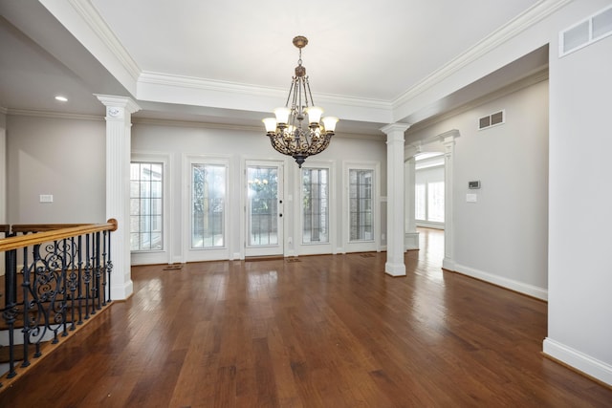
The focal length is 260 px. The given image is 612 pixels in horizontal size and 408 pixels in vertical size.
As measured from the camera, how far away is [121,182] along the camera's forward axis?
329 centimetres

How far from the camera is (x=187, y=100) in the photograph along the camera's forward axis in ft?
11.3

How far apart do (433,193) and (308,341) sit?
1206 centimetres

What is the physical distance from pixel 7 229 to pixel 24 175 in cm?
223

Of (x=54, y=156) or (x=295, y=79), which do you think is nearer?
(x=295, y=79)

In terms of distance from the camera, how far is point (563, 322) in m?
2.06

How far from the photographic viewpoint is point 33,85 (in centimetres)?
350

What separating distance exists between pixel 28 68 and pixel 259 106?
2.65 m

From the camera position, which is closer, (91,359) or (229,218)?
(91,359)

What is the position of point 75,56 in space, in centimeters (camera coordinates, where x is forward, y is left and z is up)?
(235, 207, 132)

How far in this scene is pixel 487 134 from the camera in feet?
13.3

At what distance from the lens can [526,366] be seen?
201 centimetres

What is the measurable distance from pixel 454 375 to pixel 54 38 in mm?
3980

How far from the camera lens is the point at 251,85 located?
3.56 meters

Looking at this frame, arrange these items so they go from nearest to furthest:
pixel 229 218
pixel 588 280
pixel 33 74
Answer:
pixel 588 280 < pixel 33 74 < pixel 229 218

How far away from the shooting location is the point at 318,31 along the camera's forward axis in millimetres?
2453

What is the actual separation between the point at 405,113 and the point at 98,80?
388 cm

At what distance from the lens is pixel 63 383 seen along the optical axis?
181 cm

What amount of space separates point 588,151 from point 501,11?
1.35 m

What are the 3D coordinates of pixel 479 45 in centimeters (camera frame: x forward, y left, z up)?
(267, -177, 162)

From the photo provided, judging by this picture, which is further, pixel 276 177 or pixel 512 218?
pixel 276 177

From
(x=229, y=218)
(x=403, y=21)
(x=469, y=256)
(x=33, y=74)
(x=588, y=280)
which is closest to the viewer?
(x=588, y=280)

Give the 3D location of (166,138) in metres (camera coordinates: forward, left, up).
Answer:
(5.12, 2.71, 1.29)
